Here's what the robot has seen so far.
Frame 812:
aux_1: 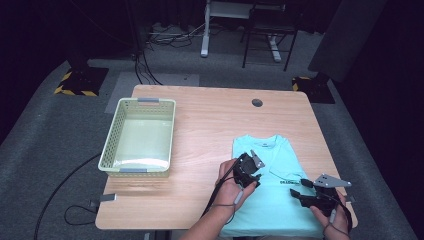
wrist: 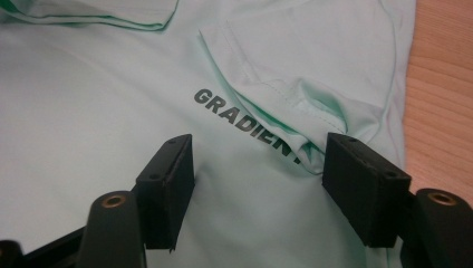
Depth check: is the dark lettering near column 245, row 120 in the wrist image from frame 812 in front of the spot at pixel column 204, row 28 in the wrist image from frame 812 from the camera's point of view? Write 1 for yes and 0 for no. 1
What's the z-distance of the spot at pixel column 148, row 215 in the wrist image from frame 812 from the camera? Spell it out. Six centimetres.
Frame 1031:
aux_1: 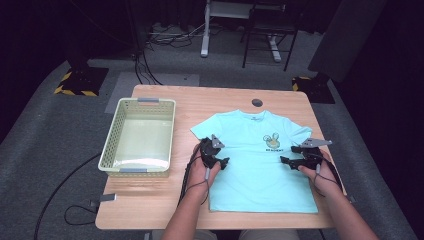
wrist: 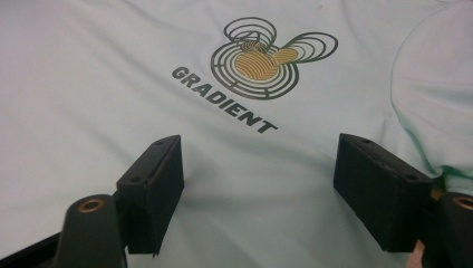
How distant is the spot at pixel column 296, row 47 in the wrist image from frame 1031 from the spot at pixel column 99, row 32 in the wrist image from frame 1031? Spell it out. Thirteen centimetres.
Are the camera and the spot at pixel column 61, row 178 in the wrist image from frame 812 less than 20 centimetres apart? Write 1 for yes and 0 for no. 1
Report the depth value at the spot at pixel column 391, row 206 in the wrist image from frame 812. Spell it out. Six centimetres.
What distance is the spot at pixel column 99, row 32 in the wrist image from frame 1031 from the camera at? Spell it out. Sixteen centimetres.
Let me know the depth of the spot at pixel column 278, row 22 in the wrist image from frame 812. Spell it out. Sixteen centimetres.
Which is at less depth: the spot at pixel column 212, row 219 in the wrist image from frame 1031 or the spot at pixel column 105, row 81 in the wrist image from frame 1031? The spot at pixel column 212, row 219 in the wrist image from frame 1031.
